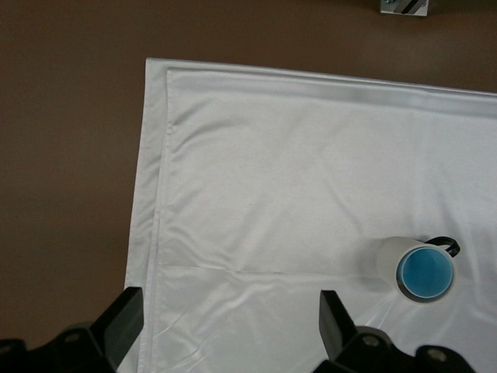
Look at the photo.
Question: Whether the cloth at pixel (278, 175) is to the gripper's right.
Answer: Yep

Question: Give the distance from the end effector fingertips to the handle. Use cm. Leave out the unit.
Answer: 44

Question: Looking down the gripper's axis, how far ahead of the tips is the cloth in cm? Leave out the unit.
Answer: 38

